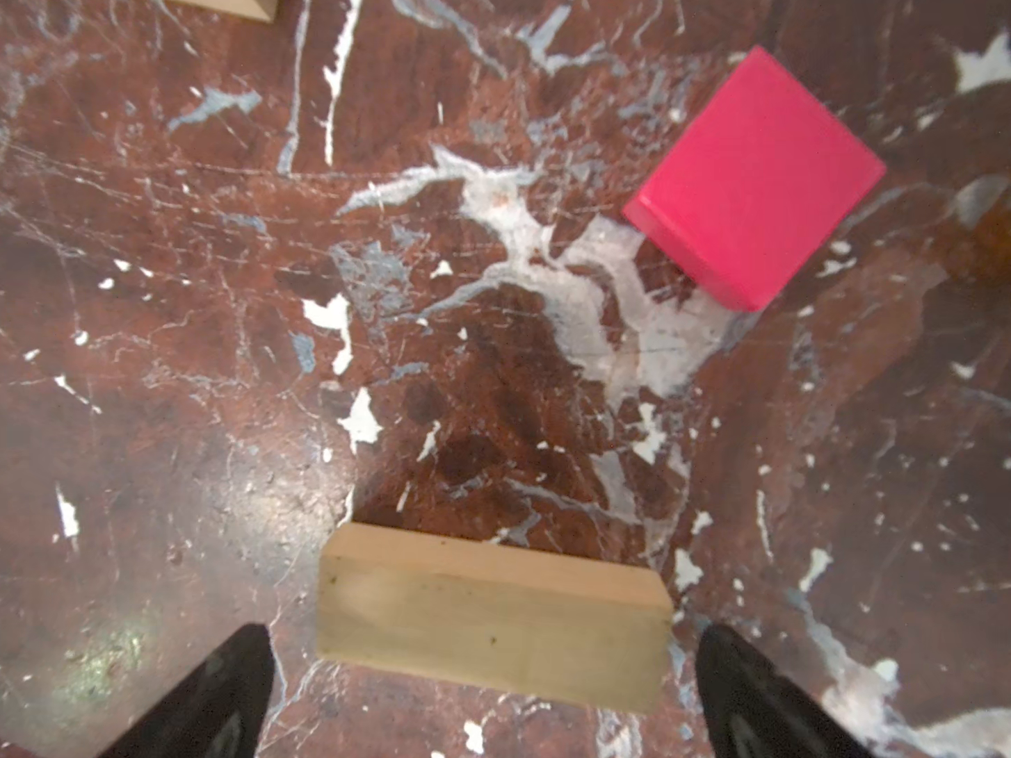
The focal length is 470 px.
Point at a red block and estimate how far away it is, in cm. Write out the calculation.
Pixel: (767, 171)
Edges: (687, 128), (819, 245)
Apparent size = √((819 − 687)² + (245 − 128)²) = 176 px
Real size ≈ 3.0 cm
Depth = focal length × real size / apparent size = 470 × 3.0 / 176 = 8.0 cm
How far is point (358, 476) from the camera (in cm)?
11.4
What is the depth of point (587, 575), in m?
0.104
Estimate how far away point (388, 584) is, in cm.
10.1
